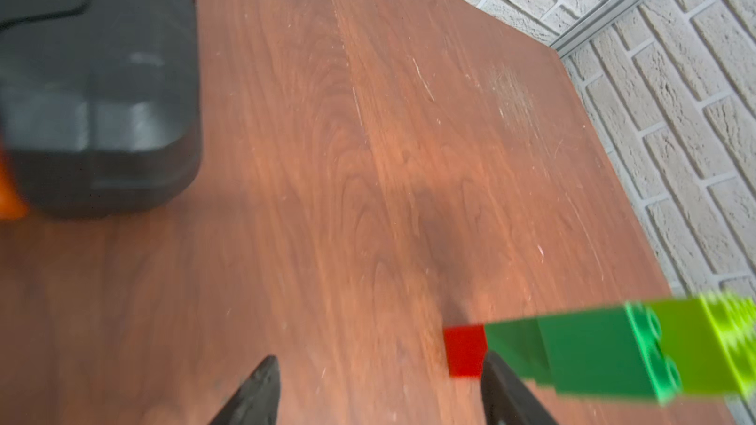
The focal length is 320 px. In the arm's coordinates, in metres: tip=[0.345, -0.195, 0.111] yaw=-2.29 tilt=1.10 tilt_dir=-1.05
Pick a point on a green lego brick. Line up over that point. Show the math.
Green lego brick: at (724, 358)
Where the gripper would land: (281, 371)
Offset right in the picture: about 0.116 m
Offset up in the picture: about 0.002 m
Picture right, in the arm's axes = (cos(yaw), sin(yaw)) = (cos(-2.29), sin(-2.29)) = (-0.659, -0.752)
Picture up, in the arm's axes = (-sin(yaw), cos(yaw)) = (0.752, -0.659)
Move = offset right * picture right + offset up * picture up = 0.116 * (-0.659, -0.752) + 0.002 * (0.752, -0.659) = (-0.075, -0.089) m
Goal = tip + move = (0.345, -0.195) + (-0.075, -0.089) = (0.270, -0.284) m
Length of the move = sqrt((-0.075)^2 + (-0.089)^2) = 0.116 m
Lined up before the move (within 0.02 m)? 0.116 >= 0.02, so no
